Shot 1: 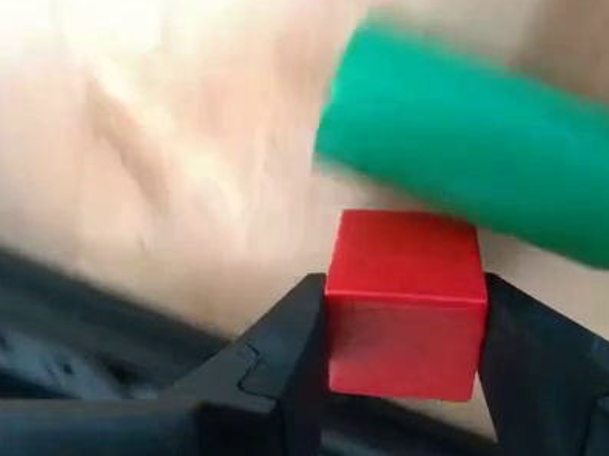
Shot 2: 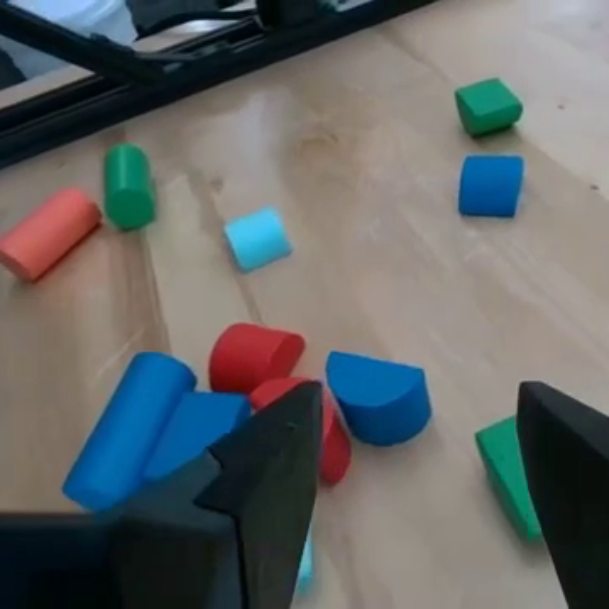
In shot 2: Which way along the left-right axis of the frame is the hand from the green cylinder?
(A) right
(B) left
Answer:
A
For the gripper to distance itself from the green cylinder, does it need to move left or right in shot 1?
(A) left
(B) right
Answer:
A
